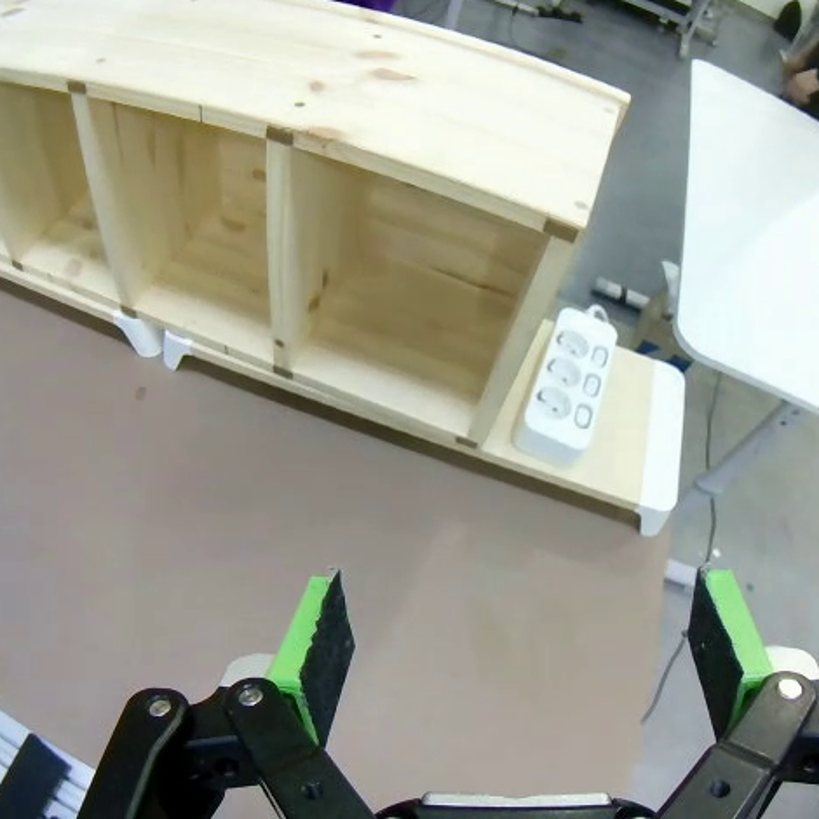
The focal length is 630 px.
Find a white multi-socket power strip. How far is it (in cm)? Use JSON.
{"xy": [556, 426], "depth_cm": 59.6}
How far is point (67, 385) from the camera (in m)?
0.569
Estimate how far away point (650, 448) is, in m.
0.668
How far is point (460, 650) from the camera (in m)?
0.550
